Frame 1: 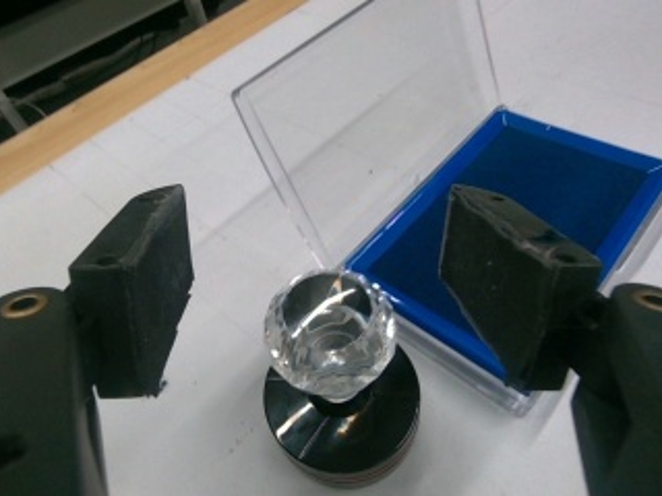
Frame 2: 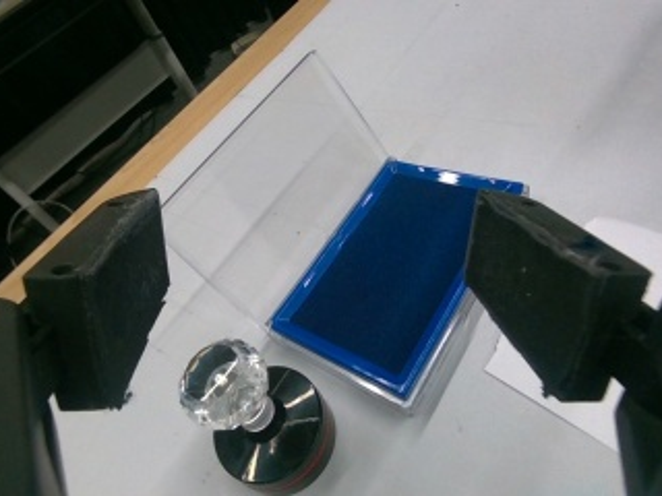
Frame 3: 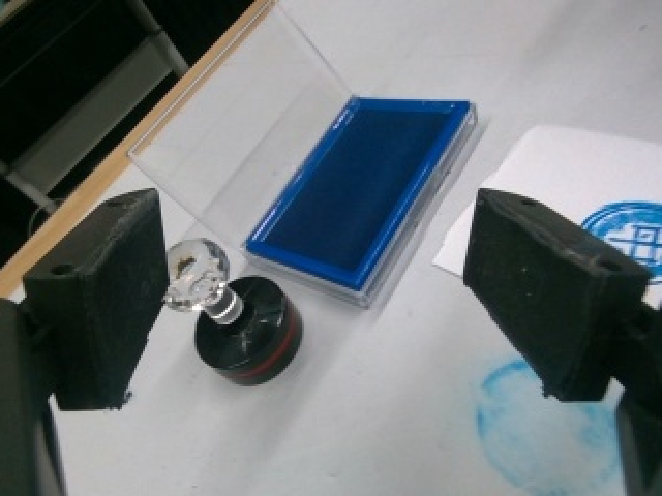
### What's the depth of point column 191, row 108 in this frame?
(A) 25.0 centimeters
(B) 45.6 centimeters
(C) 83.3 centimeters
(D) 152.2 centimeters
A

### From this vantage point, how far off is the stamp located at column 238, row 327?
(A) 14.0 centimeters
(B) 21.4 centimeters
B

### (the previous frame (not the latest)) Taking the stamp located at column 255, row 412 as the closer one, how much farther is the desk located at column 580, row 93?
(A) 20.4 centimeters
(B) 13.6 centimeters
B

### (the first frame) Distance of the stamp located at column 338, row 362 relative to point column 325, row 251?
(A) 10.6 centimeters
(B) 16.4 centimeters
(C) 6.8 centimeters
A

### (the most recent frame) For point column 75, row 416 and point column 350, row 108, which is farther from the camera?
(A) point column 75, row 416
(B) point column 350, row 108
B

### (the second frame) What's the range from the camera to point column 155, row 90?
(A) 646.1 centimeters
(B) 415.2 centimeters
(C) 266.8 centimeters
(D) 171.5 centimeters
D

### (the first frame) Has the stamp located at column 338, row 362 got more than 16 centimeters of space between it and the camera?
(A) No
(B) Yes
A

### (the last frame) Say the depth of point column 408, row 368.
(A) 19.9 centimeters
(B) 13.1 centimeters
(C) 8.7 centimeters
A

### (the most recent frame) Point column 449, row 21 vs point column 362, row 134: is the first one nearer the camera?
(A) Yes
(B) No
B

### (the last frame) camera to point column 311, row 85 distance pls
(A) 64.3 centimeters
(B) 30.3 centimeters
B

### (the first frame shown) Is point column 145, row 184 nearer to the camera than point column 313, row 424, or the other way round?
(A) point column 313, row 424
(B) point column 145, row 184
A

